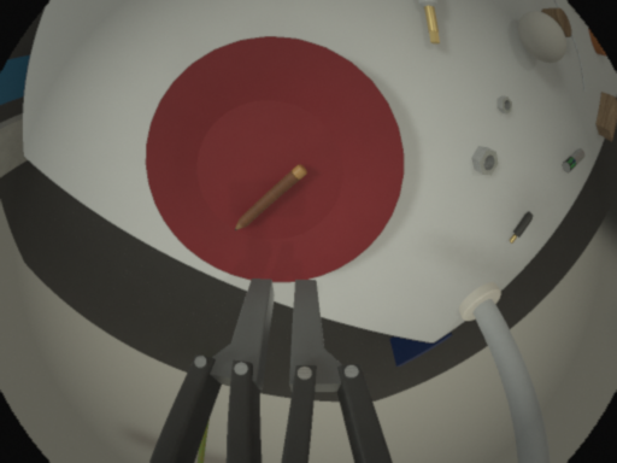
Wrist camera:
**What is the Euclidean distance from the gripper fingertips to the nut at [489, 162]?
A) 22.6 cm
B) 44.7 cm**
A)

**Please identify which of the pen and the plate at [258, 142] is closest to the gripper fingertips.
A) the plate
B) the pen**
B)

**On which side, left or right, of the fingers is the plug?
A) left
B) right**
B)

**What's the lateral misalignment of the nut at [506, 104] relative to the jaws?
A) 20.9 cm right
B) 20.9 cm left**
A)

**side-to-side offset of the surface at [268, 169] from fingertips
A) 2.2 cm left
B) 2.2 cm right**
A)

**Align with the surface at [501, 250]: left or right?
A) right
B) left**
A)

